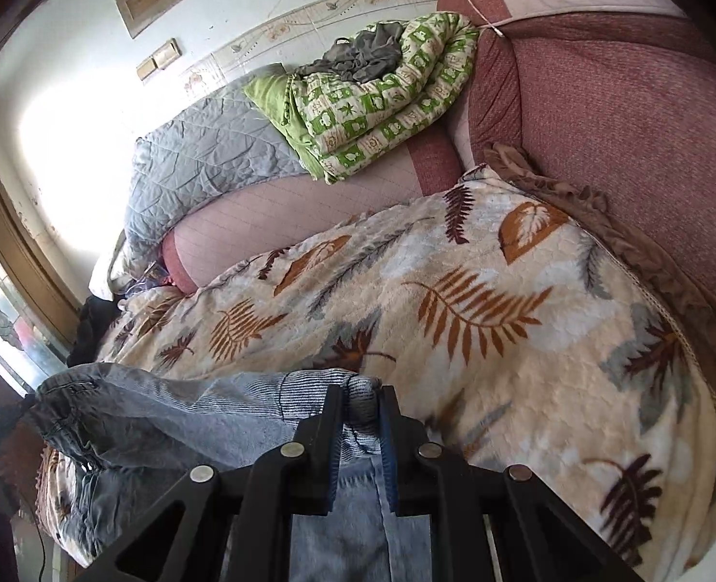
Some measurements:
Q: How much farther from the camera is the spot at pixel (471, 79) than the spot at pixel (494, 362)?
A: ~20.1 cm.
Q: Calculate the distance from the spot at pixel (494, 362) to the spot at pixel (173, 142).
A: ~86.7 cm.
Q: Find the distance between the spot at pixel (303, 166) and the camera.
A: ~53.1 cm.
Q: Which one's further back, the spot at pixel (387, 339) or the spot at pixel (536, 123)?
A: The spot at pixel (536, 123).
